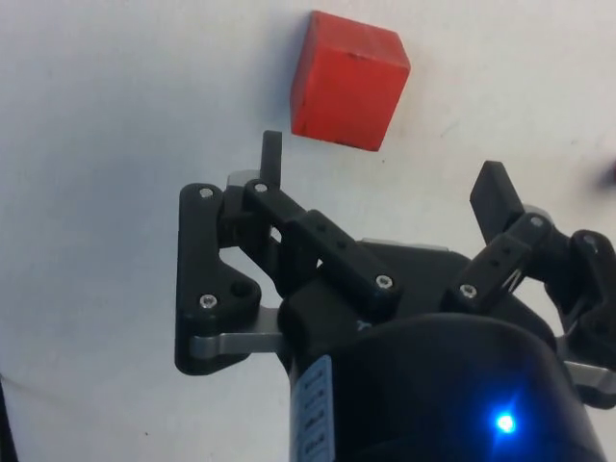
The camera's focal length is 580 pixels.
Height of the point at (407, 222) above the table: 0.0 cm
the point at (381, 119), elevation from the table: 5.0 cm
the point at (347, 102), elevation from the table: 5.0 cm
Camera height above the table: 32.6 cm
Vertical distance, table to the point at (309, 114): 5.0 cm
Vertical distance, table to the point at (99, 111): 0.0 cm
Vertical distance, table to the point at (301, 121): 4.9 cm
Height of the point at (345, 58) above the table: 5.1 cm
